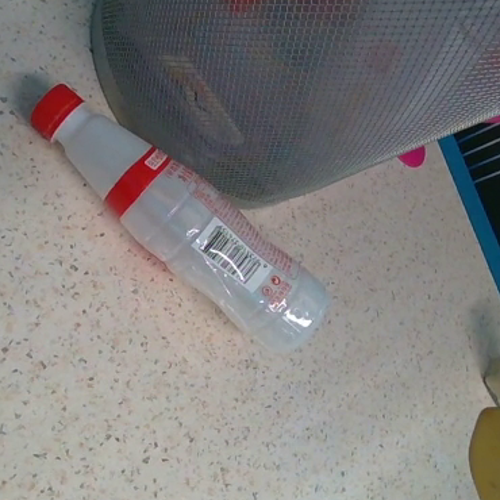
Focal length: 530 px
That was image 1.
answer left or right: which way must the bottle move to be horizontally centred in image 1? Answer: right
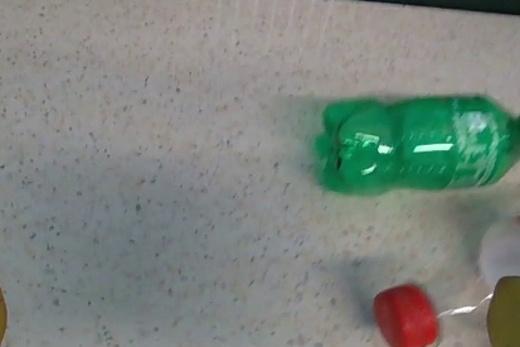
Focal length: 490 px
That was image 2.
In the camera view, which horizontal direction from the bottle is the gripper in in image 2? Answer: left
